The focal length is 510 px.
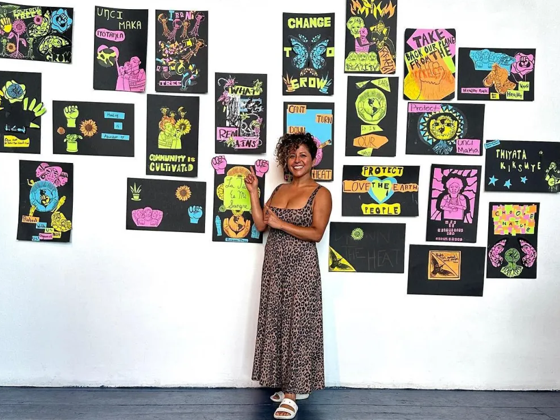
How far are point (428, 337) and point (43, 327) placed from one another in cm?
250

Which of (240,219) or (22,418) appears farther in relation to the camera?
(240,219)

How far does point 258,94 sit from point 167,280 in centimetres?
134

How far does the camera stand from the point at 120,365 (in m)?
3.33

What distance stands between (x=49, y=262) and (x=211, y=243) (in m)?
1.05

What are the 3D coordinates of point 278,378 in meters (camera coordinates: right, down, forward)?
(-0.01, 1.00, 3.06)

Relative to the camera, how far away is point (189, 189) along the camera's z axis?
331cm

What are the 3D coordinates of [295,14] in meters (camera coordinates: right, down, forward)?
(0.10, -1.26, 3.27)

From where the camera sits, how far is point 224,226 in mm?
3325

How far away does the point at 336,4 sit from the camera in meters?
3.29

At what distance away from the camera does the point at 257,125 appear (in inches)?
130

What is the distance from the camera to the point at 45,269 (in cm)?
330

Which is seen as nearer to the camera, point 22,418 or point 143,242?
point 22,418

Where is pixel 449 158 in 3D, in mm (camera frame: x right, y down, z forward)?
(1105, -336, 3359)

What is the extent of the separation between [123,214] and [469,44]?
8.20 feet

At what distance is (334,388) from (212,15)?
8.35 feet

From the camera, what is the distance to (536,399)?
330 cm

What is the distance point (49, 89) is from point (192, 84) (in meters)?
0.91

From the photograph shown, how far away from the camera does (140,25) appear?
10.7 ft

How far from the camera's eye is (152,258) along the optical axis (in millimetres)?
3329
